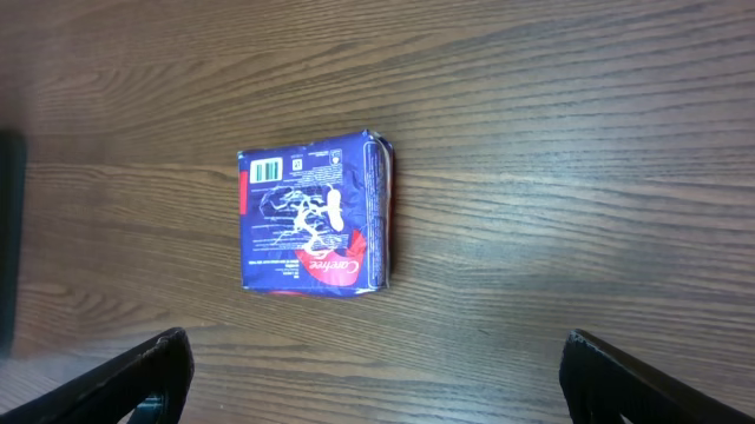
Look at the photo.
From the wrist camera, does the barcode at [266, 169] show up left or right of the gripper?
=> Left
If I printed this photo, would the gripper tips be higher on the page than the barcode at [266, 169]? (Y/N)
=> N
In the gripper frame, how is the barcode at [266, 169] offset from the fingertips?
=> Left 9.0 cm, down 2.8 cm, forward 22.8 cm
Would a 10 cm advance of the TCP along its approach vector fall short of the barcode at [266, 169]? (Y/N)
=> Y
